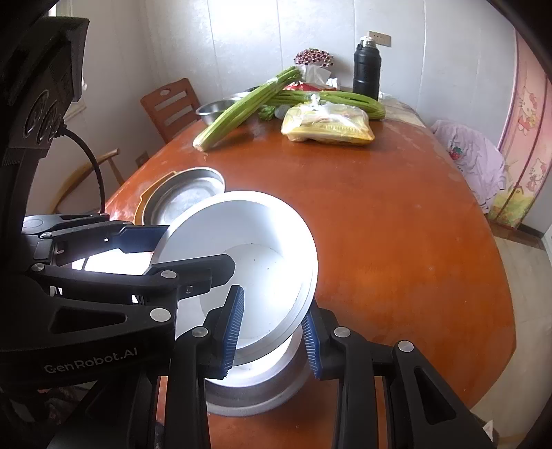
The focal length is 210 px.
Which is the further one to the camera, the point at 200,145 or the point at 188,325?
the point at 200,145

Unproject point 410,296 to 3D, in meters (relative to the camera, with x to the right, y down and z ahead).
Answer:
(0.166, 0.072, 0.210)

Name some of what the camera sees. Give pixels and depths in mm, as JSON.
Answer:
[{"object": "grey-rimmed dish", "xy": [255, 397], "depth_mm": 130}]

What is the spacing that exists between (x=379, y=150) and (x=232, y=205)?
0.440 m

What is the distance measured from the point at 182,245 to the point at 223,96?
133.6 cm

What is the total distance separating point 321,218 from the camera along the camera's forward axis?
0.990ft

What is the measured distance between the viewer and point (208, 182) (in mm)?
320

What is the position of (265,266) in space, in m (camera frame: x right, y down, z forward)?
(-0.005, 0.021, 0.152)

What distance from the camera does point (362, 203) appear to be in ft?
1.038

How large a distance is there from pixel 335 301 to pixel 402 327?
86 millimetres

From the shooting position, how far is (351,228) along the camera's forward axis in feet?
0.936

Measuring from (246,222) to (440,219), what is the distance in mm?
335

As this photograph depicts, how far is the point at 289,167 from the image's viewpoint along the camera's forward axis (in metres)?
0.394

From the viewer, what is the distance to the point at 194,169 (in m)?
0.322

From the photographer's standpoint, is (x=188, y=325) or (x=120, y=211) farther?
(x=120, y=211)

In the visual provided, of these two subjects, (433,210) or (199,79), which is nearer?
(433,210)

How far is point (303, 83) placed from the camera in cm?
54.9

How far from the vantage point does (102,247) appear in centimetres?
10.8
